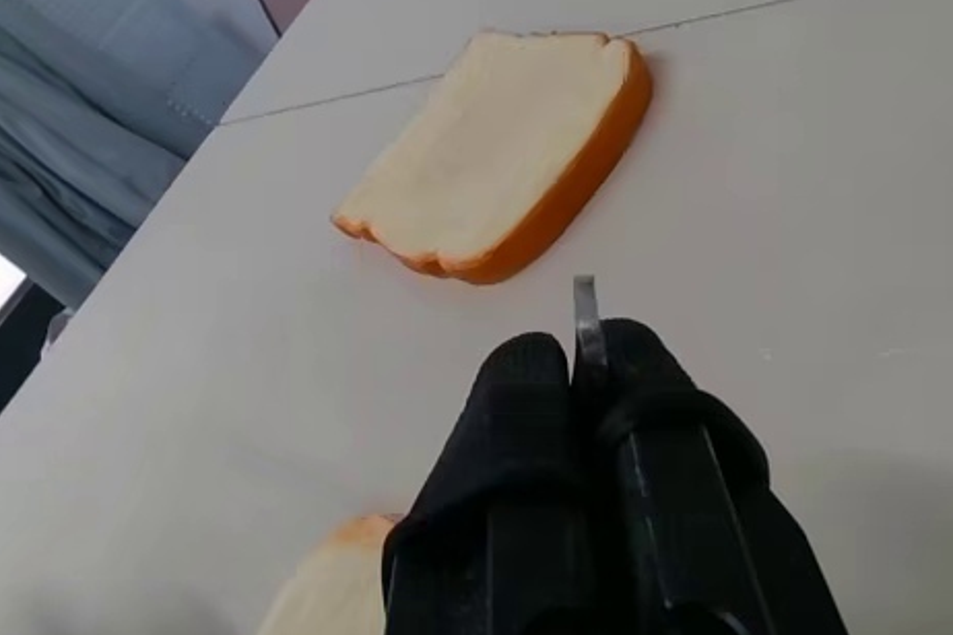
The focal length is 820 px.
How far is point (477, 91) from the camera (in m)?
0.332
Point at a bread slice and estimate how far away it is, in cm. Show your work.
Location: (531, 118)
Edge pixels: (412, 267), (597, 35)
Span in the image = sqrt((597 - 412)^2 + (267 - 35)^2) = 297 px
Real span ≈ 10.4 cm
Depth = focal length * real span / span in the image = 820 * 10.4 / 297 = 28.7 cm
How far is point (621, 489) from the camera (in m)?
0.066
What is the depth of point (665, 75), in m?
0.266
